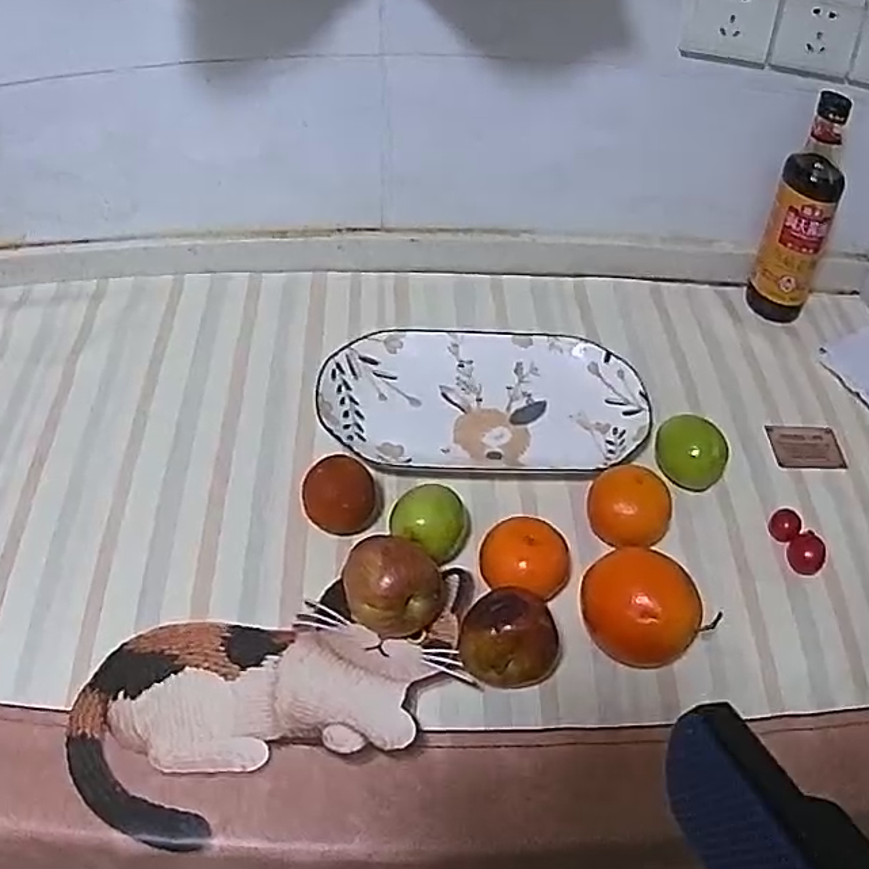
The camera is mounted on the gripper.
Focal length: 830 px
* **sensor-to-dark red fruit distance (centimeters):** 58
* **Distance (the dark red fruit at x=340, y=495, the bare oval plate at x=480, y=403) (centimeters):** 16
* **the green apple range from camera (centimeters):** 55
